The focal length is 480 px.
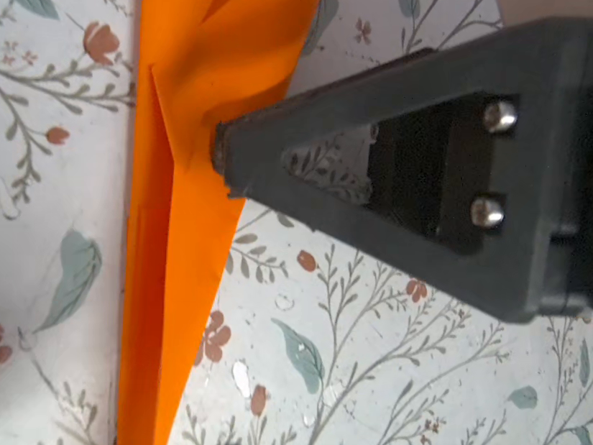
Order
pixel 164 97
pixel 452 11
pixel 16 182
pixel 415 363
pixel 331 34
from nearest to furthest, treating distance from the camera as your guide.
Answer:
pixel 16 182 < pixel 164 97 < pixel 331 34 < pixel 415 363 < pixel 452 11

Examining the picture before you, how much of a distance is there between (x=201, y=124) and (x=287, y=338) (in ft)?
0.26

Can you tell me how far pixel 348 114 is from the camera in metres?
0.13

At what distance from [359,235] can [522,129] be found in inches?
1.65

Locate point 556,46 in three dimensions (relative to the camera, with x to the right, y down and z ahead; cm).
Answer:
(5.3, -3.6, 11.9)

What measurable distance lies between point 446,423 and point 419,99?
16.2 cm

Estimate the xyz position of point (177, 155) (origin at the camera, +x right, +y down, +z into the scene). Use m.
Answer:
(-0.038, -0.020, 0.148)

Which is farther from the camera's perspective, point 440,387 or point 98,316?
point 440,387

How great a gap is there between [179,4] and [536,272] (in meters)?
0.12

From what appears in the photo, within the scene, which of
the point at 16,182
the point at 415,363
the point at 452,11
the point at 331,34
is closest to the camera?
the point at 16,182

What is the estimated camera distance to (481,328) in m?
0.26

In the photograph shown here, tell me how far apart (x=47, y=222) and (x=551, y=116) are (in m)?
0.12

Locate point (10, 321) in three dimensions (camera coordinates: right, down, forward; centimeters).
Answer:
(-7.7, 2.5, 11.7)

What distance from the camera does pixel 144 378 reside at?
5.51 inches

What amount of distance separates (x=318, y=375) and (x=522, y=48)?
0.396ft

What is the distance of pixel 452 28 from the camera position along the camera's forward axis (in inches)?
9.88

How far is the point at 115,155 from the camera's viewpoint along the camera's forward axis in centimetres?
13.8

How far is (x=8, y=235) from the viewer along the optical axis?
0.384ft

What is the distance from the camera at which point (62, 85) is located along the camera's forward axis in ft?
0.42

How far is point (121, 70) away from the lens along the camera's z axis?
13.9 centimetres

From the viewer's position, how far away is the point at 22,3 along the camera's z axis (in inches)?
4.71

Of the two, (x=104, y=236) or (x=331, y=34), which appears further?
(x=331, y=34)
